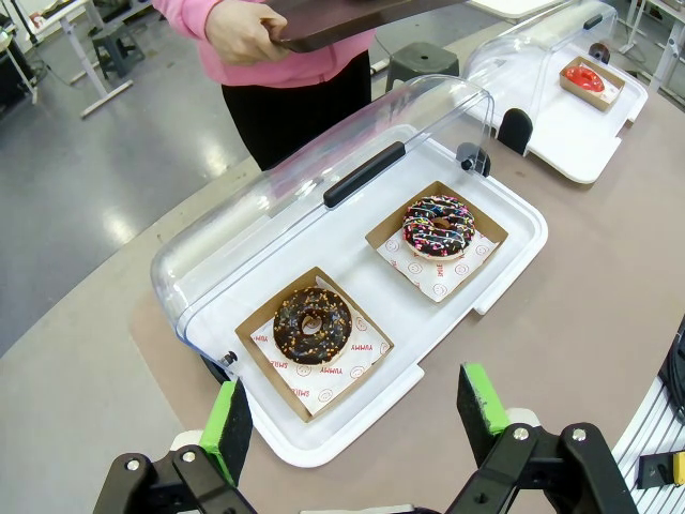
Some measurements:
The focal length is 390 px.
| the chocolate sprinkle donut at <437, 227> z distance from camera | 0.48 meters |
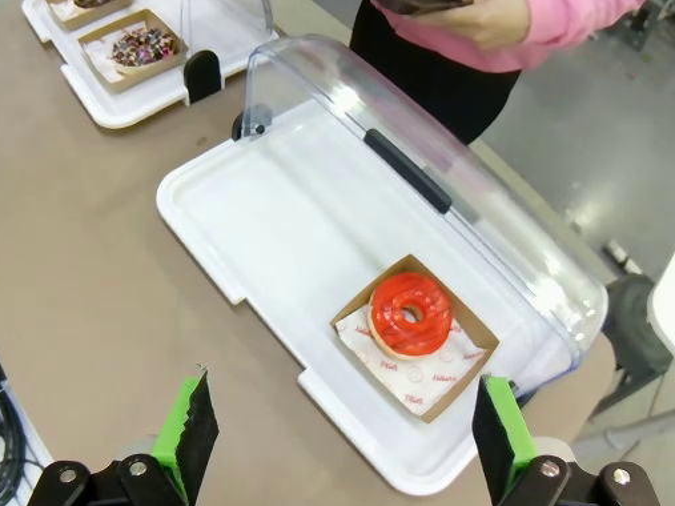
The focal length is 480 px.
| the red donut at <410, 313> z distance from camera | 0.51 meters |
